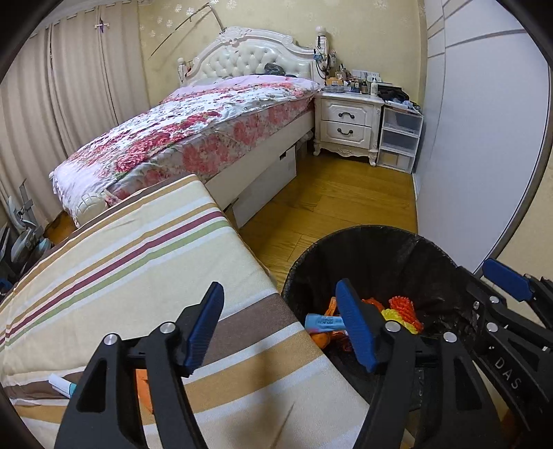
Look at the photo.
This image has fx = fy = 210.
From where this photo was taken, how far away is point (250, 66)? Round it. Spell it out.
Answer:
One hundred sixty-four centimetres
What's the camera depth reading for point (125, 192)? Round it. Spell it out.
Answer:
Forty-four centimetres
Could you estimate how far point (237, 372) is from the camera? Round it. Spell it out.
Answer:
Twelve centimetres
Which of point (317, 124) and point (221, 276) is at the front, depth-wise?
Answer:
Point (221, 276)
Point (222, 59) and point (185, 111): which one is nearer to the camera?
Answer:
Point (185, 111)
